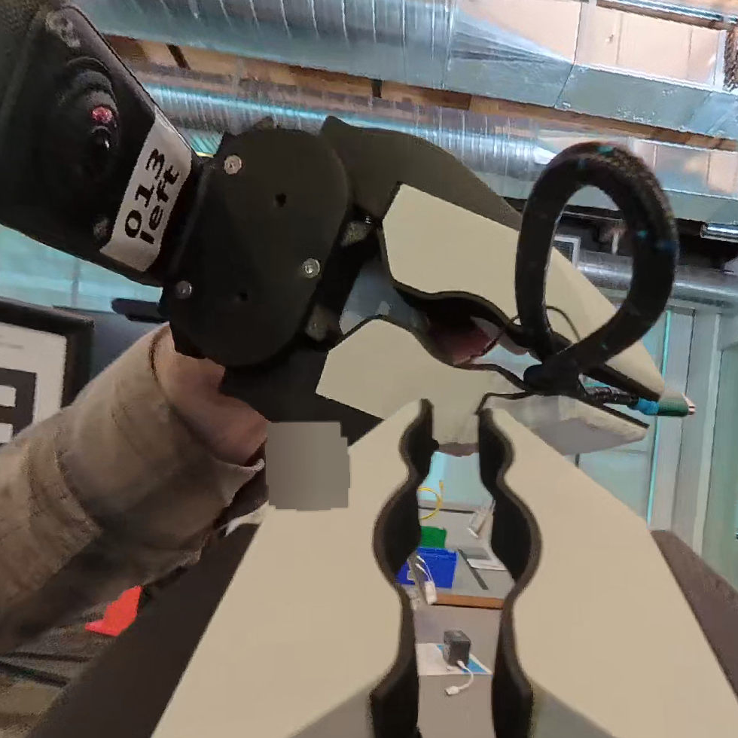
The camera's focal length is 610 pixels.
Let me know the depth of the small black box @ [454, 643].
about 1217 mm
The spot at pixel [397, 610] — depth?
about 76 mm
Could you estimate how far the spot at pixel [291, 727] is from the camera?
about 62 mm
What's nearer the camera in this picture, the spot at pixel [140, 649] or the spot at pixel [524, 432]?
the spot at pixel [140, 649]
